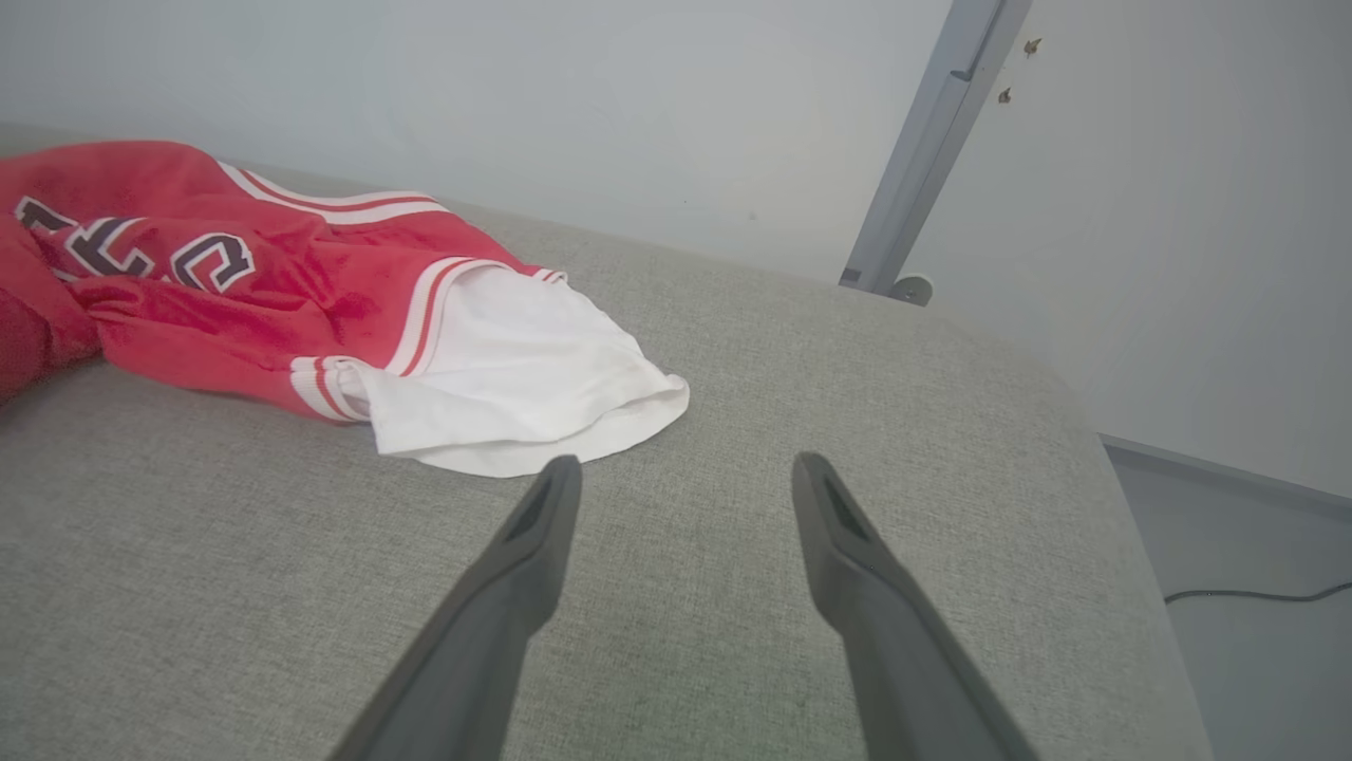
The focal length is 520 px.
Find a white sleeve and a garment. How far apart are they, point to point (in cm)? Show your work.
White sleeve: pixel (542, 387), depth ~ 22.9 cm
Garment: pixel (340, 308), depth ~ 24.5 cm
Offset in the image plane ~ 10.7 cm
Depth offset = 24.5 - 22.9 = 1.6 cm
Distance = sqrt(offset in the image plane**2 + depth offset**2) = sqrt(10.7**2 + 1.6**2) = 10.8 cm
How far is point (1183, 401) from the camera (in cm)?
59.8
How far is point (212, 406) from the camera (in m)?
0.22
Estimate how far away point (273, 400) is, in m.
0.21
